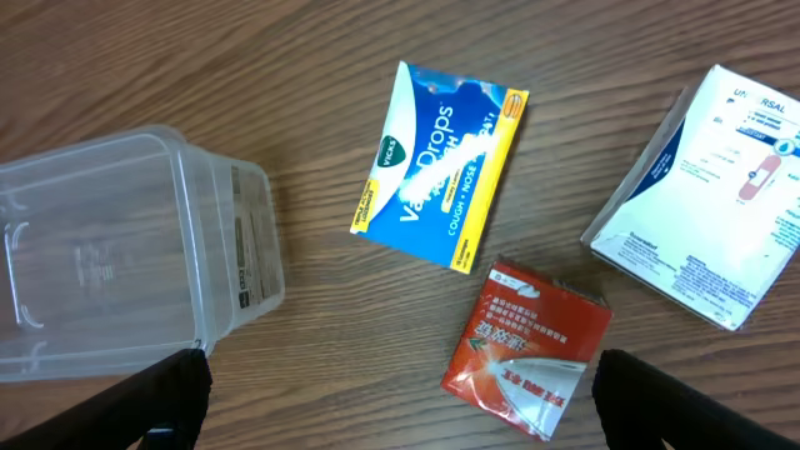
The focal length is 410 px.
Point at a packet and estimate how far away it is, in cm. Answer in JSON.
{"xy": [531, 336], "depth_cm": 23.4}
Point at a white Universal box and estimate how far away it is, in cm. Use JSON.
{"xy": [695, 225], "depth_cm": 20.3}
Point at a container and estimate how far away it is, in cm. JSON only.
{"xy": [140, 270], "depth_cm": 34.9}
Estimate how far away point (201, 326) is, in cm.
21.0
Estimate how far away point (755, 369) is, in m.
0.229
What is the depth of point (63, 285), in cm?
37.5
